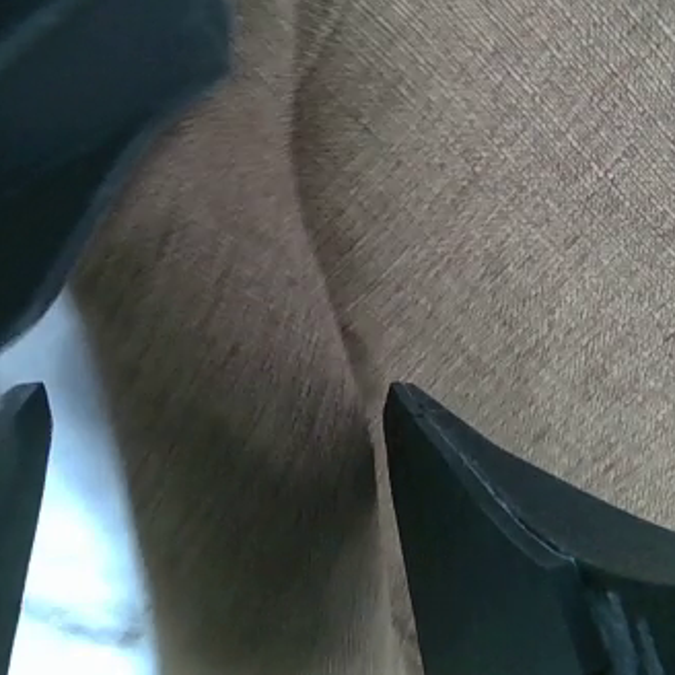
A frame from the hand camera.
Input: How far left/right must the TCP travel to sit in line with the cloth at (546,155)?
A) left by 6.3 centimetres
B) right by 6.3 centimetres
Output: B)
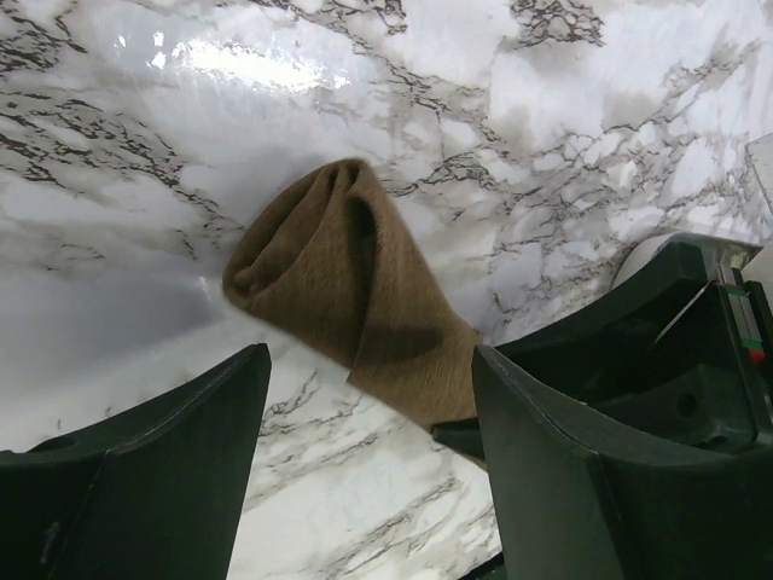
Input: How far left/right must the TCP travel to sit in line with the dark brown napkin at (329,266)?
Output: Left by 1.2 centimetres
